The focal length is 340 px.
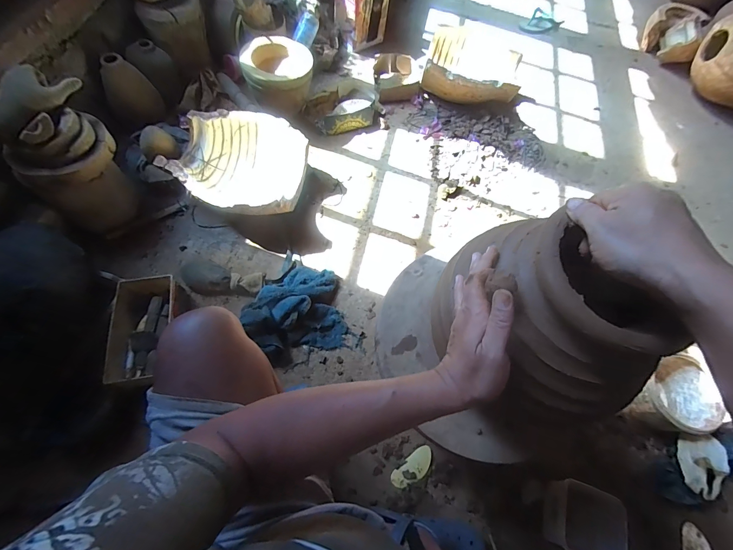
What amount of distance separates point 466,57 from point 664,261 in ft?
4.310

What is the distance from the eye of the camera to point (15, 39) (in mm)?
749

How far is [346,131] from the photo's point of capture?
1166 mm

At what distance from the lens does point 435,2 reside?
1.515 metres

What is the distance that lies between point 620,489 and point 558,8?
1.964 metres

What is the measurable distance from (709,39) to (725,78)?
21.7cm

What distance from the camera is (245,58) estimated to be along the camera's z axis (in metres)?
0.999

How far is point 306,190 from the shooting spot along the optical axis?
3.400 ft

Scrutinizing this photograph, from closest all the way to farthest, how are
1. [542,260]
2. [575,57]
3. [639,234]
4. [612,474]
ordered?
1. [639,234]
2. [542,260]
3. [612,474]
4. [575,57]

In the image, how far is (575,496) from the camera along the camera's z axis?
27.53 inches

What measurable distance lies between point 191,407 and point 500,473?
2.307 feet

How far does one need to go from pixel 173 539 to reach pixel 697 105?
2.116 m

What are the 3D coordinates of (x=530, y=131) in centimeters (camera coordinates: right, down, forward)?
(60.5, -52.9, 124.3)

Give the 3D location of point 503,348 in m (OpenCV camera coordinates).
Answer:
(0.128, 0.069, 0.316)

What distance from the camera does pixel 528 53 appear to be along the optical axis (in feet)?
4.728

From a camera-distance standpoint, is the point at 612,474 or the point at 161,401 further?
the point at 612,474

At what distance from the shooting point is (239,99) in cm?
113.6

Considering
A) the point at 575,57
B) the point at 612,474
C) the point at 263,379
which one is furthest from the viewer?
the point at 575,57

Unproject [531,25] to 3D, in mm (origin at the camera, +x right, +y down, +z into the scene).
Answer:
(738, -1116, 1504)

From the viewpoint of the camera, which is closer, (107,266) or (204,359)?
(204,359)

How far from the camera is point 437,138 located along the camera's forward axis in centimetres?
117.8

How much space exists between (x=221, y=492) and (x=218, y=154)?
0.955 metres

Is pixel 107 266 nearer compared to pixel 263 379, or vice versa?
pixel 263 379
